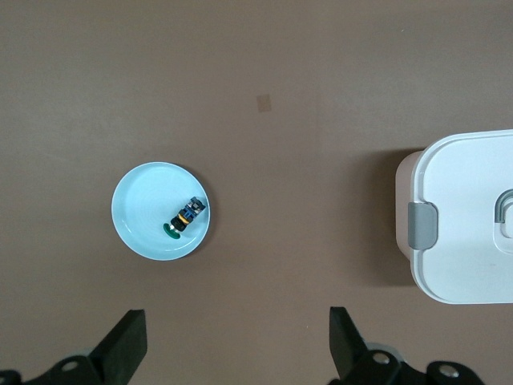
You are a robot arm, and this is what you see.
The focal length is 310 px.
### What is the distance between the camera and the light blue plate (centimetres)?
about 58.0 centimetres

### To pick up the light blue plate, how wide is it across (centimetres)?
about 18.4 centimetres

